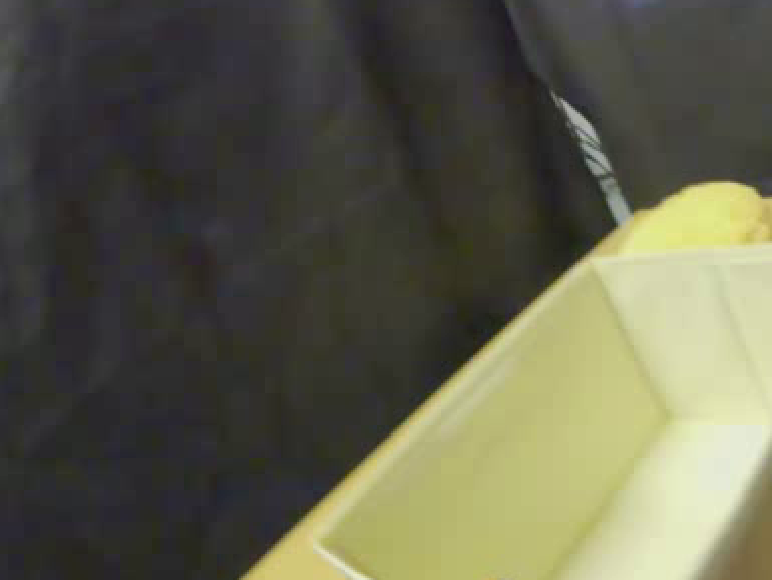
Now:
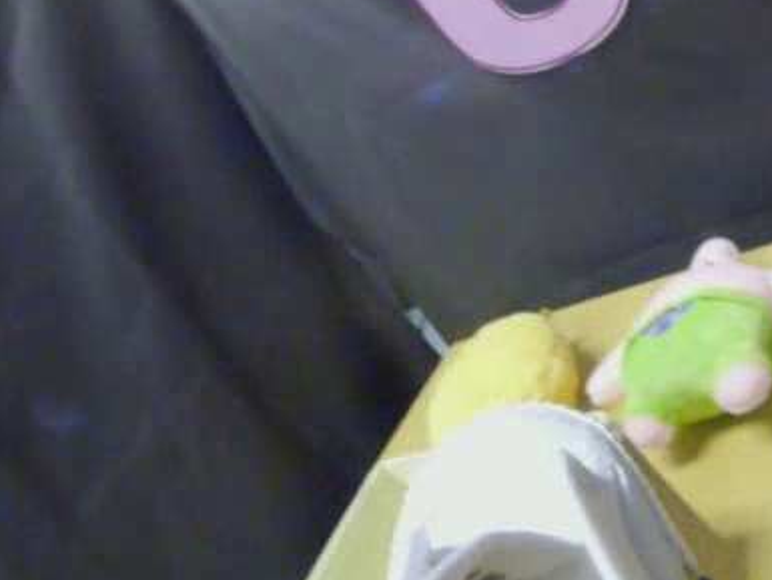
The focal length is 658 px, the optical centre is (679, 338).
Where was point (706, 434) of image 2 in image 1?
out of view
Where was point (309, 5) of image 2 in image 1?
out of view
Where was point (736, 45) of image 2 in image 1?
out of view
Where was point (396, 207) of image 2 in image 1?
[618, 80]
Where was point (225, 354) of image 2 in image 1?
[408, 179]
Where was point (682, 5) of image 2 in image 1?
out of view
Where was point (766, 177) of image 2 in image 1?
out of view
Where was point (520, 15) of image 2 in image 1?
out of view
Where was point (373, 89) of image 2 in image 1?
out of view
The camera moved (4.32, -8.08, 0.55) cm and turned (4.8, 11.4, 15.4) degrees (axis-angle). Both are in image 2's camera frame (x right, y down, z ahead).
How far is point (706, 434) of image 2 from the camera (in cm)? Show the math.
Match in image 1: out of view, so can't triangulate
Depth by eye ≈ 49.8 cm
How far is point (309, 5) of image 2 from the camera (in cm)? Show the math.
Match in image 1: out of view, so can't triangulate
Depth by eye ≈ 68.1 cm
